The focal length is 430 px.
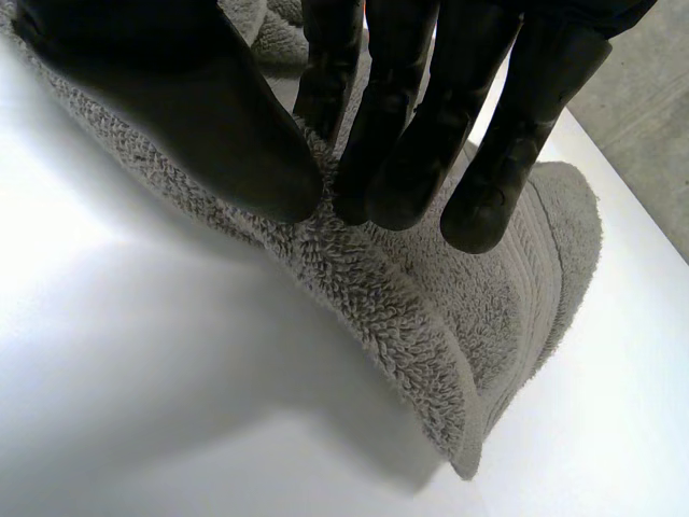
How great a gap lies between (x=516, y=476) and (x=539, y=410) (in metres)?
0.05

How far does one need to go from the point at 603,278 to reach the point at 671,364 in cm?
9.0

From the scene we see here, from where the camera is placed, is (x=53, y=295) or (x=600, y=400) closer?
(x=53, y=295)

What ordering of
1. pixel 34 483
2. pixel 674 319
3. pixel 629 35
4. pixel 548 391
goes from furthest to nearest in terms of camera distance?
pixel 629 35
pixel 674 319
pixel 548 391
pixel 34 483

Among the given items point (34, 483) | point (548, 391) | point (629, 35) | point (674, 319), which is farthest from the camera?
point (629, 35)

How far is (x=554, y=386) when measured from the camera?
0.27 m

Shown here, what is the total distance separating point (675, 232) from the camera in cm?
56.5

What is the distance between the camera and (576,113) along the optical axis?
0.65 meters

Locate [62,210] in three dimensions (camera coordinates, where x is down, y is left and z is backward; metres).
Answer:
(-0.019, 0.116, -0.176)

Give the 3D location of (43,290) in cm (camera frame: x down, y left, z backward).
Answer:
(1.4, 11.4, -16.1)

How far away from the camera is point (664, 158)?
56.9cm

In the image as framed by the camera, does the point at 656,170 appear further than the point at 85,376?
Yes

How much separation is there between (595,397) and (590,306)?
3.42 inches

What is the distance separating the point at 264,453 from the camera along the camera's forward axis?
6.61 inches

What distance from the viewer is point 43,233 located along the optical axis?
0.17 meters

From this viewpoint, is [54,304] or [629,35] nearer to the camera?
[54,304]

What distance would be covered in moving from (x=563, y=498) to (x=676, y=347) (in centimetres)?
25.5

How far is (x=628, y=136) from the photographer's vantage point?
600mm

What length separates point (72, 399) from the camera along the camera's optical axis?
0.15 meters

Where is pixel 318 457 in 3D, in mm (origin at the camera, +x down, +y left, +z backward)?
(85, 9, -177)

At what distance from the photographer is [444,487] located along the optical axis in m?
0.19

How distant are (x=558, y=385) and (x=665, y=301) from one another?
260mm

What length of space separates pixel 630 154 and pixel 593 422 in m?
0.48
